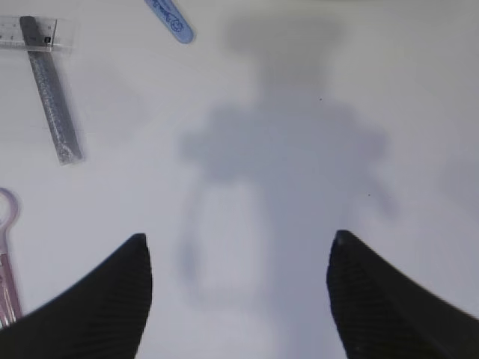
Operator: In an image editor, if I drag the gripper horizontally until it overlaps the ruler near (x=10, y=30), which direction, left or right, do I drag?
Robot: Left
Operator: With respect to the ruler near (x=10, y=30), does a rightward slide of the gripper in the camera image move it toward it or away from it?
Robot: Away from it
